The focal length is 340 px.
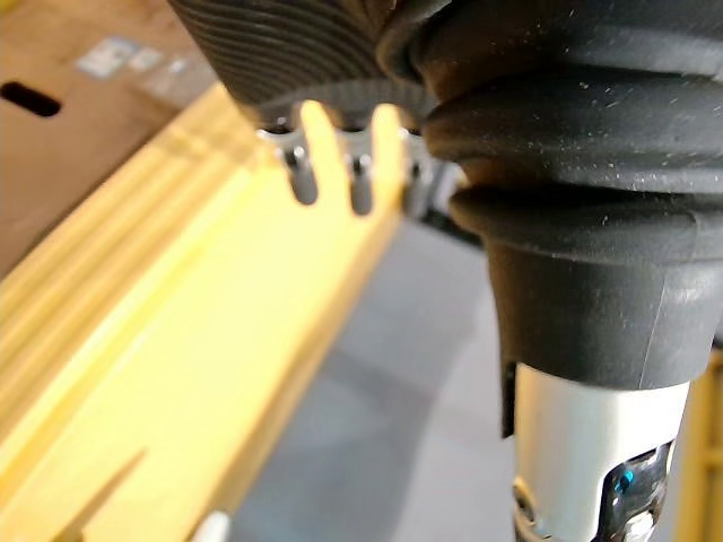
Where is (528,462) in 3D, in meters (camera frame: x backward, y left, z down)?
(-0.067, -0.030, 0.035)

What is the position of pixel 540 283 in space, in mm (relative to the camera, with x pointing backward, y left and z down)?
(-57, -28, 0)

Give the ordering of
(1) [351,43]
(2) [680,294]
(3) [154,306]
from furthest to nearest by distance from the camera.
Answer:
1. (3) [154,306]
2. (1) [351,43]
3. (2) [680,294]

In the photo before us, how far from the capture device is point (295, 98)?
0.10 m

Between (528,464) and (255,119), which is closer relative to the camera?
(528,464)

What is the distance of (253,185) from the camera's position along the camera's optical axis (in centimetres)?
17.8

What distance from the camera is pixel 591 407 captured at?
5.7 cm

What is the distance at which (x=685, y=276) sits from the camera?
51mm

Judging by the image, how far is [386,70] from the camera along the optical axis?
0.07m

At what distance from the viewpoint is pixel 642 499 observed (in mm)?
60

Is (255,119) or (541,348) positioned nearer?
(541,348)

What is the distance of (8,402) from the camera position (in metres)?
0.12

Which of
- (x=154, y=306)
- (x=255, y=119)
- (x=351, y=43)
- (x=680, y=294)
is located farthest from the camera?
(x=154, y=306)

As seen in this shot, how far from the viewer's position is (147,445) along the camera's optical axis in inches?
7.96

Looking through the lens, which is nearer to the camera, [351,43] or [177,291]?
[351,43]

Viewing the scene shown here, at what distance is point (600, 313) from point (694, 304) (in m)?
0.01

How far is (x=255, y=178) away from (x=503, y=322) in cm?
15.2

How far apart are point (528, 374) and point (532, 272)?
0.066 feet

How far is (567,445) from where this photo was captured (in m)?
0.06

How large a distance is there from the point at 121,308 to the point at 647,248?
17.2 cm

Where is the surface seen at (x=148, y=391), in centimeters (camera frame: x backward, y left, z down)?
(-18.0, 11.6, 5.7)

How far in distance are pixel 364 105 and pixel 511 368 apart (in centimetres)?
8.5

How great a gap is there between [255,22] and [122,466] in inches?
8.79
